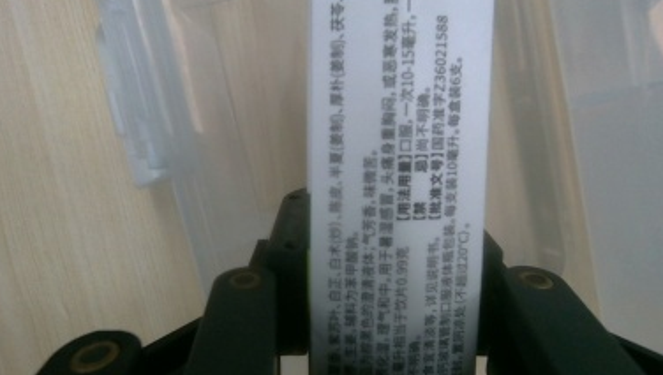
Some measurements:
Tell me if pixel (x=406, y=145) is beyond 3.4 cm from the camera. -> Yep.
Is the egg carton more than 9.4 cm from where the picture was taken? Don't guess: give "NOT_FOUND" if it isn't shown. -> NOT_FOUND
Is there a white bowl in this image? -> Nope.
